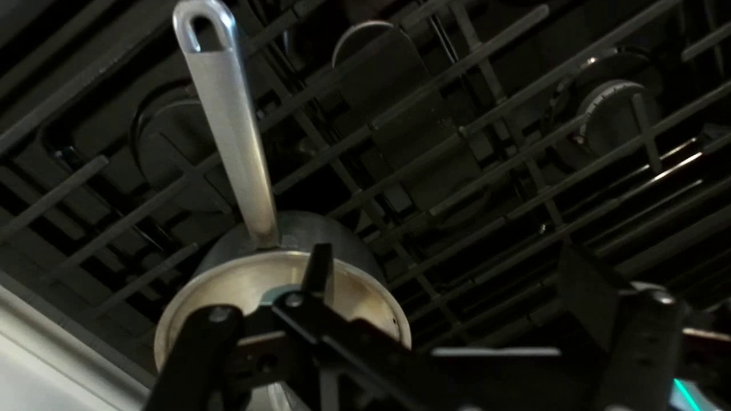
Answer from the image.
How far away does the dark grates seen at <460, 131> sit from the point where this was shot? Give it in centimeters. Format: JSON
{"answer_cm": 36.0}
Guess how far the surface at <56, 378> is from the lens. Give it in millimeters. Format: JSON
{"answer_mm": 463}
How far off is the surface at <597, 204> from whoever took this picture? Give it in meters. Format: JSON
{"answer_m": 0.429}
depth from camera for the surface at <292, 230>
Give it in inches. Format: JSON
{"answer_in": 12.6}
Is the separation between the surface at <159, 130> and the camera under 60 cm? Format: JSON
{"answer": true}
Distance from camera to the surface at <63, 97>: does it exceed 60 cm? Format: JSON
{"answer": false}
